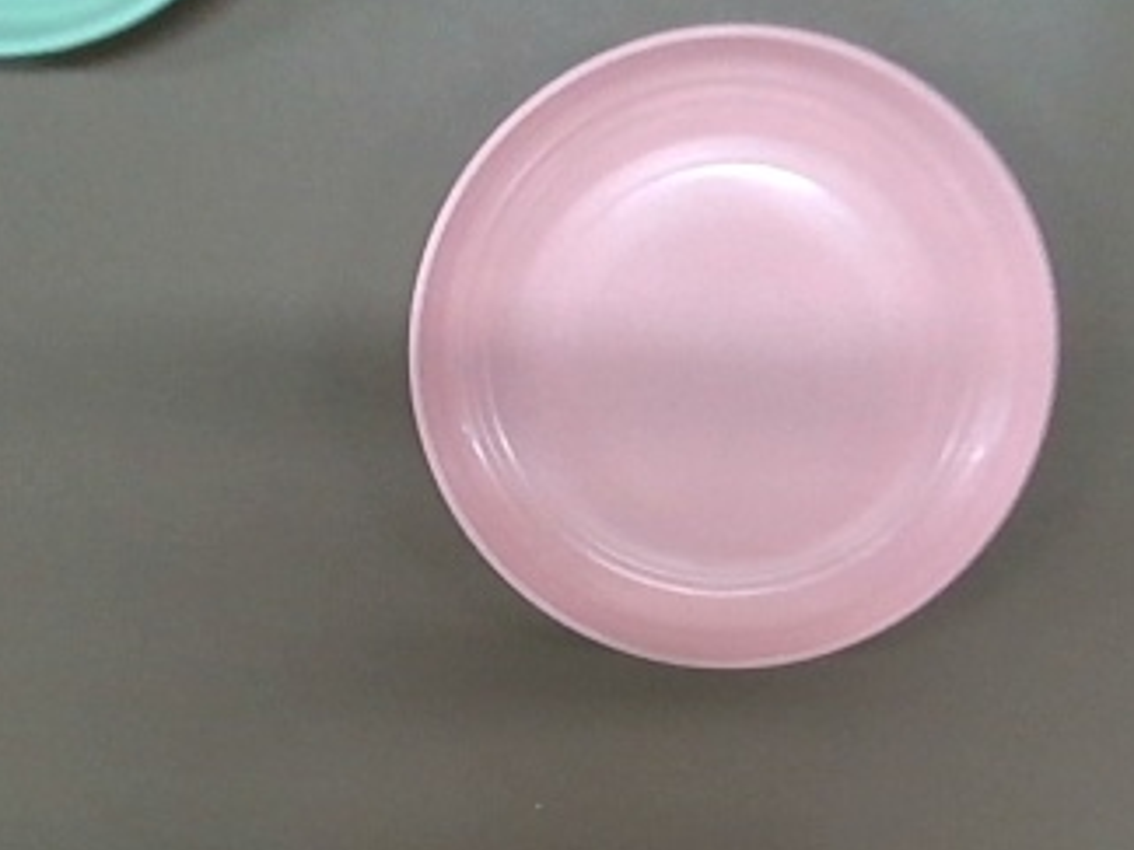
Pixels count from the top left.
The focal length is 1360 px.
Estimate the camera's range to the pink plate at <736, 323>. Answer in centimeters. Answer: 42.7 cm.
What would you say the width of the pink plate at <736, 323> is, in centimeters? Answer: 19.5 cm wide.
